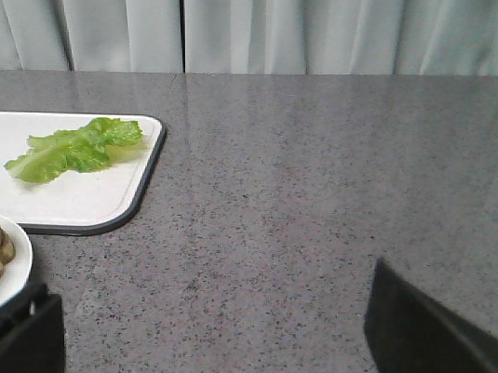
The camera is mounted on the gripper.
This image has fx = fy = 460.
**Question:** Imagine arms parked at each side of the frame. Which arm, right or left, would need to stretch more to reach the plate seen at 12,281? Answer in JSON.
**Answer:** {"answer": "right"}

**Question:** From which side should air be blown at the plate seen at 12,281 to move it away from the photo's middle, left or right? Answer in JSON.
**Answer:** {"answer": "right"}

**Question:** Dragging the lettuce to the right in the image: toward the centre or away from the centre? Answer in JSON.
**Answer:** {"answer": "toward the centre"}

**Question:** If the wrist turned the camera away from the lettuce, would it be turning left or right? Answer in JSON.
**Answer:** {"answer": "right"}

